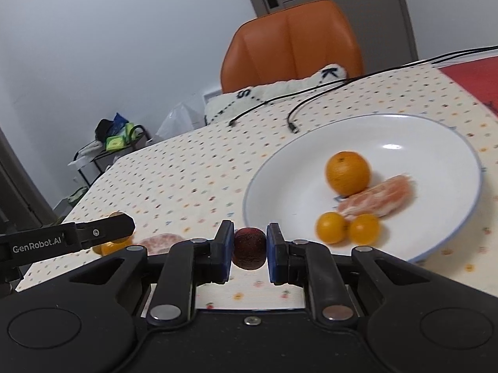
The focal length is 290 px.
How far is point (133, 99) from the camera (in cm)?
187.6
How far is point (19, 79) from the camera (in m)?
1.826
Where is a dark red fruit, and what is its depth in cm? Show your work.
Location: (250, 247)
Edges: (248, 270), (251, 227)
Size in the image = sqrt((251 - 248)^2 + (270 - 227)^2) = 43 px
True size: about 1.9 cm
Depth = focal length * true size / size in the image = 290 * 1.9 / 43 = 12.8 cm
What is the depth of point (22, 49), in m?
1.692
